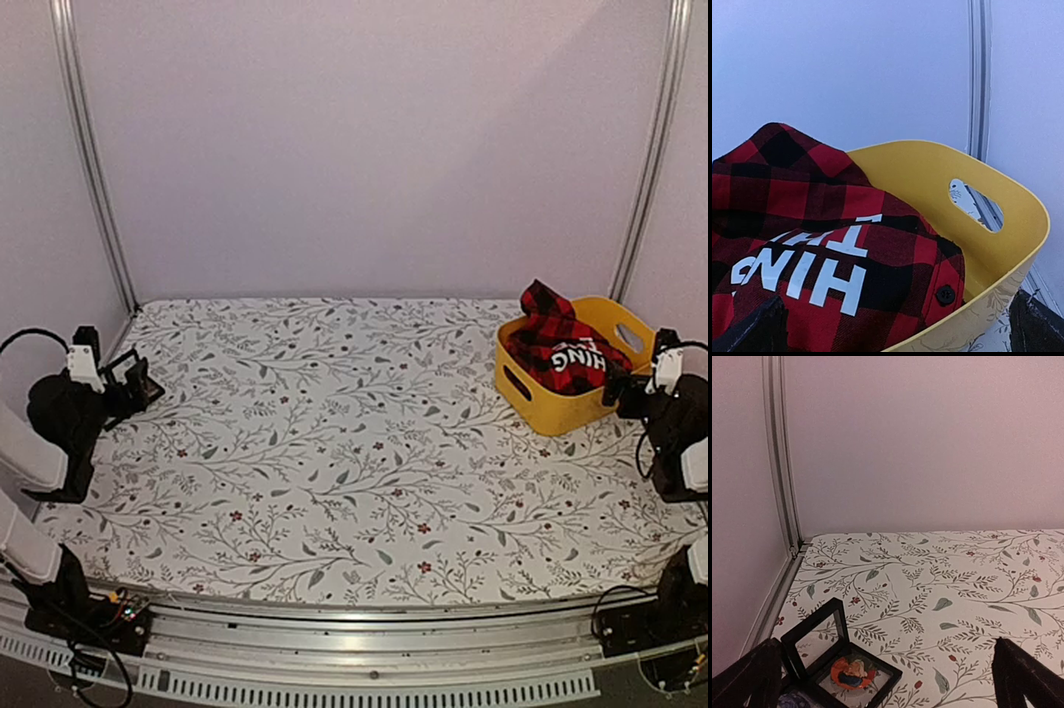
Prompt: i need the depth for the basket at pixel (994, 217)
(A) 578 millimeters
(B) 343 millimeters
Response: (B) 343 millimeters

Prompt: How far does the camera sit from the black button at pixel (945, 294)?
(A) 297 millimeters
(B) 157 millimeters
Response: (B) 157 millimeters

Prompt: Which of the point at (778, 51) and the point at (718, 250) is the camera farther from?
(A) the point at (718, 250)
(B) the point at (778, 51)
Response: (B) the point at (778, 51)

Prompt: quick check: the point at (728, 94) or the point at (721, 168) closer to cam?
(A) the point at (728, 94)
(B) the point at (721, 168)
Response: (B) the point at (721, 168)

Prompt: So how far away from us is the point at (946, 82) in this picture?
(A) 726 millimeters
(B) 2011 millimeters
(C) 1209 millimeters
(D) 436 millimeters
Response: (D) 436 millimeters

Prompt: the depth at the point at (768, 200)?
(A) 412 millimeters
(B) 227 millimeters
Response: (B) 227 millimeters

